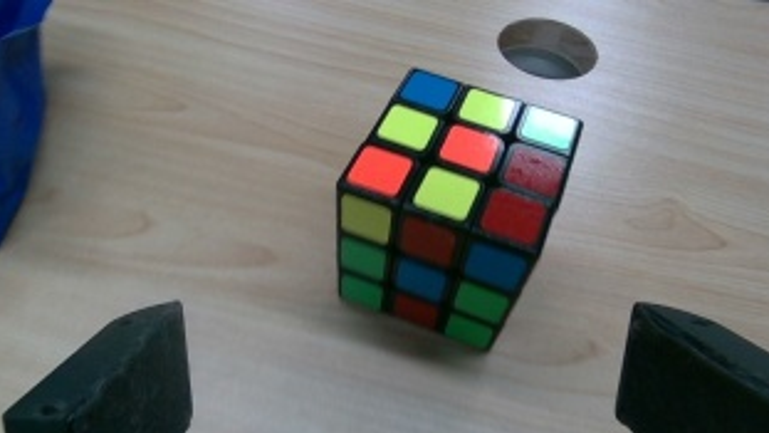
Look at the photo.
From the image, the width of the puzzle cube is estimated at 5.6 cm.
